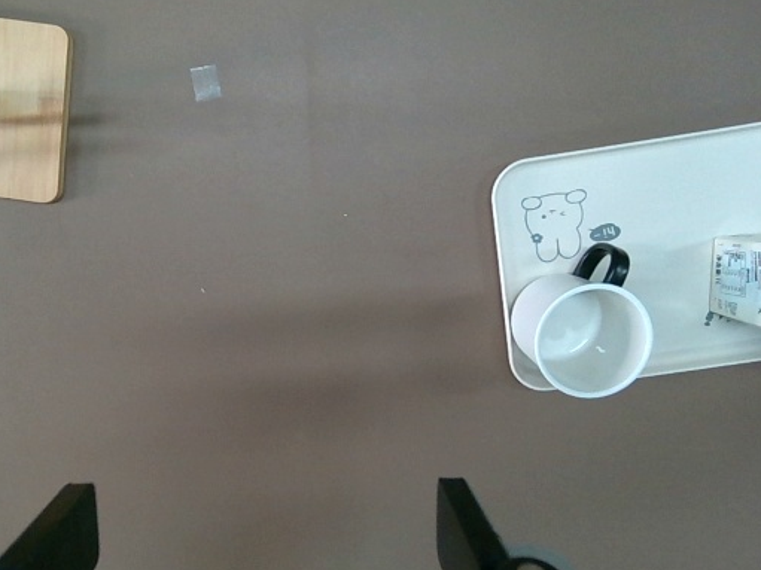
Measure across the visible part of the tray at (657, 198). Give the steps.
Physical size ≈ 22.0 cm
Edge pixels: (630, 144), (661, 374)
Apparent size = √((661 - 630)² + (374 - 144)²) = 232 px
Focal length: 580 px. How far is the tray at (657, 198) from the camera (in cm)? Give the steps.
Distance from the camera = focal length · physical size / apparent size = 580 · 22.0 / 232 = 55.0 cm
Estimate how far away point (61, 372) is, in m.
0.569
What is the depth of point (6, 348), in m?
0.567
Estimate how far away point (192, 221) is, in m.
0.543
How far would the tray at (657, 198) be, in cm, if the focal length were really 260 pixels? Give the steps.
Distance from the camera = focal length · physical size / apparent size = 260 · 22.0 / 232 = 24.7 cm
